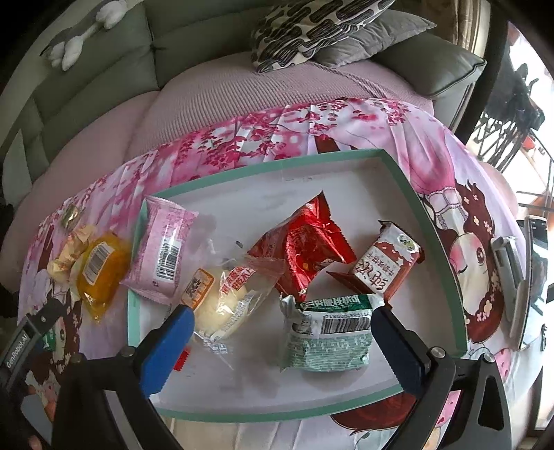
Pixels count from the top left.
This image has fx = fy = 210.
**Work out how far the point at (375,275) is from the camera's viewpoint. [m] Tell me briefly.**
Looks like 0.152 m.

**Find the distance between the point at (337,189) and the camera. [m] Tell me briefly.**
0.221 m or so.

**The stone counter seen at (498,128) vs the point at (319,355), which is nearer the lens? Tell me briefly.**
I can't tell, because I don't see any stone counter.

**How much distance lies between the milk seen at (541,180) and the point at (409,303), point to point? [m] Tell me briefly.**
I can't see the milk here.

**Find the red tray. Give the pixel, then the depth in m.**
I don't see a red tray.

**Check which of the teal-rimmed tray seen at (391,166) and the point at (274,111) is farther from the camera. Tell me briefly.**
The point at (274,111) is farther.

